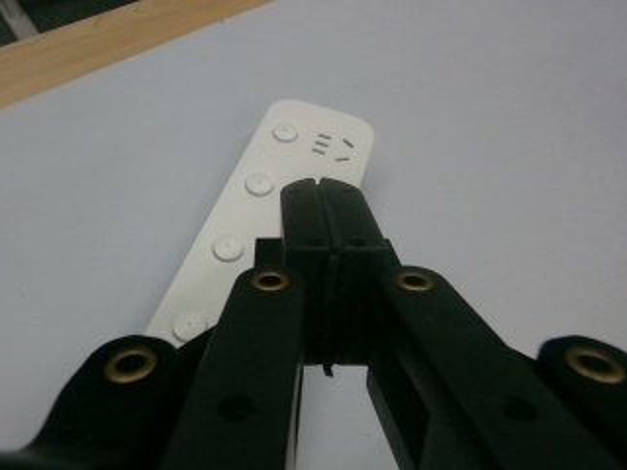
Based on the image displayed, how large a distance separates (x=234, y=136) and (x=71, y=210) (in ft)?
0.368

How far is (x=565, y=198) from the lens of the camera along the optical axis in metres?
0.292

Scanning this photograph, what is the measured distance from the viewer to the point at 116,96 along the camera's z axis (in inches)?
11.67

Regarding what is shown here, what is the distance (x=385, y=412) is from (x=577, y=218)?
10.30 inches

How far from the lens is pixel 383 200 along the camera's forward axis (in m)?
0.274

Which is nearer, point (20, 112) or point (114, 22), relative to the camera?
point (20, 112)

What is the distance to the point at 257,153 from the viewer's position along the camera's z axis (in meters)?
0.242

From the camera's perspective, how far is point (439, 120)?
0.320 metres

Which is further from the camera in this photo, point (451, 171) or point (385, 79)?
point (385, 79)

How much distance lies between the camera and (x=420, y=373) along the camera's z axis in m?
0.064

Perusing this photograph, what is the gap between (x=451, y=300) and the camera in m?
0.075

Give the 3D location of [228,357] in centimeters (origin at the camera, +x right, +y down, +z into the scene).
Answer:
(-1.2, 1.7, 5.9)

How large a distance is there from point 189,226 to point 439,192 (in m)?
0.161

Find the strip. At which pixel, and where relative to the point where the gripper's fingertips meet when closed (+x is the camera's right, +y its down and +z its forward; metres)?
[265,210], offset (-0.024, -0.008, 0.114)

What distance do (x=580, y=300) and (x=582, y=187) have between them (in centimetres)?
9.1

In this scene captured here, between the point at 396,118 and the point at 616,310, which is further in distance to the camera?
the point at 396,118

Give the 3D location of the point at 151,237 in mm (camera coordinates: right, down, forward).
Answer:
(-92, 2, 236)

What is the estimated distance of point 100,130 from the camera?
0.276m
